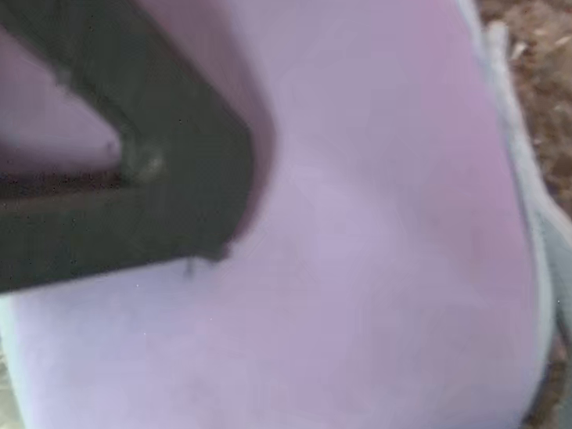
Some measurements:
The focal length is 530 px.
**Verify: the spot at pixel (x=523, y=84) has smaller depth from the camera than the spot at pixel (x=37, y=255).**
nope

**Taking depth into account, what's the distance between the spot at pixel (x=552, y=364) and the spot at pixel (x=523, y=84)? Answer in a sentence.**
It's about 5.2 cm.

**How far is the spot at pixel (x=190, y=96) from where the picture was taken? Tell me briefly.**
6.2 cm, roughly.

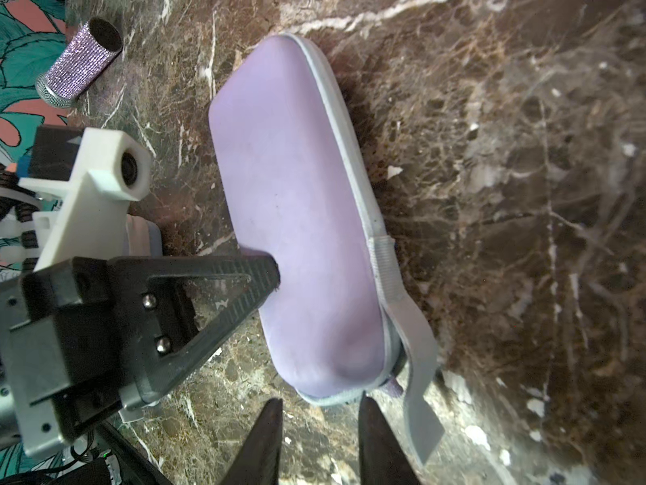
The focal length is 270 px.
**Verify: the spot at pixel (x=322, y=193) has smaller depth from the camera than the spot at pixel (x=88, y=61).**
yep

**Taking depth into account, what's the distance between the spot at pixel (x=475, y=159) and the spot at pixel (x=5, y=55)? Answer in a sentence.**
It's about 79.8 cm.

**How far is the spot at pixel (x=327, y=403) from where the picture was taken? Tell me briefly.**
14.2 cm, roughly.

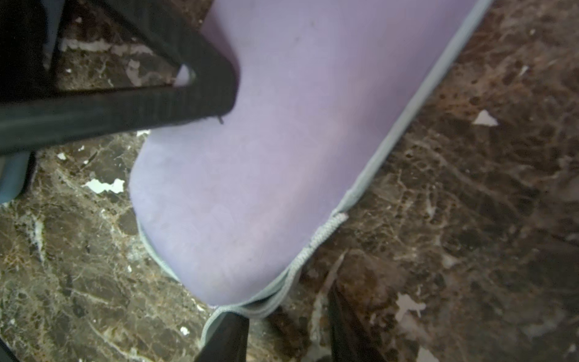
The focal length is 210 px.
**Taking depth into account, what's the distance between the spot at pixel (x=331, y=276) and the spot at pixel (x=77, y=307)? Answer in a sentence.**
It's about 16.6 cm.

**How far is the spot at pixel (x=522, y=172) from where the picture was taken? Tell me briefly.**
8.4 cm, roughly.

